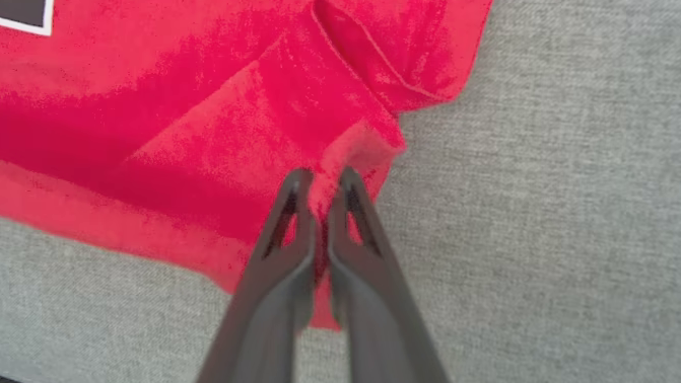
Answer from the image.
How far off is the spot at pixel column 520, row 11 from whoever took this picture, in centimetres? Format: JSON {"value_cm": 13.4}
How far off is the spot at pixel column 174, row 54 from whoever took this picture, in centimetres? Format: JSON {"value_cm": 14.8}
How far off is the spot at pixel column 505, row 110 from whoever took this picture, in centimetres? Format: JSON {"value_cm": 13.7}
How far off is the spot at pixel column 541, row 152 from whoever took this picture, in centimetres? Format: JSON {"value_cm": 13.7}
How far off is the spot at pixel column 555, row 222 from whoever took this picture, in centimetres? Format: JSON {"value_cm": 13.9}
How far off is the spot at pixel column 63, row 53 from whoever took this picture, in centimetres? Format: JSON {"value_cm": 15.6}
